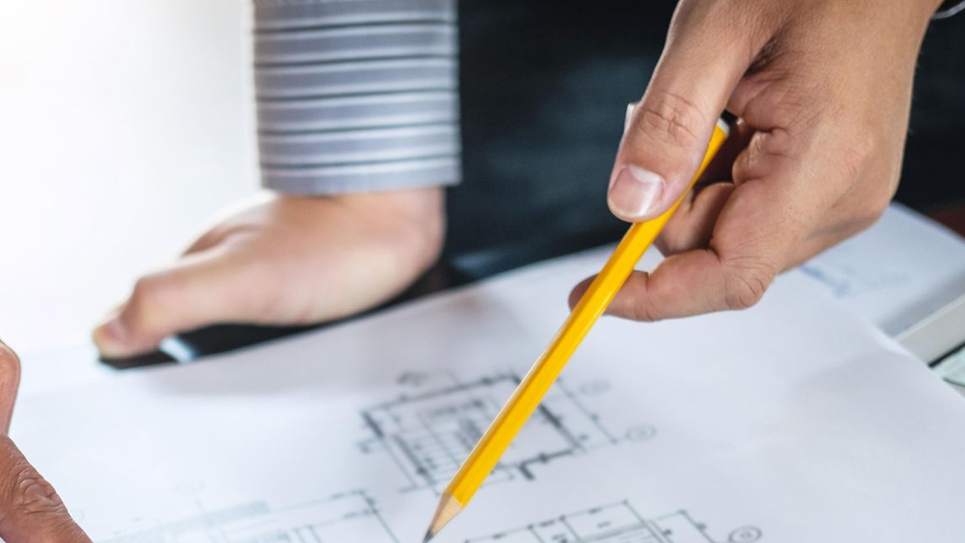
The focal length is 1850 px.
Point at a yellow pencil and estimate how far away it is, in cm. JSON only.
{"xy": [555, 358], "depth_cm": 55.7}
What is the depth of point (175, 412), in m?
0.646
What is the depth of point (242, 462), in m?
0.620
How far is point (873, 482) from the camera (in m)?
0.581
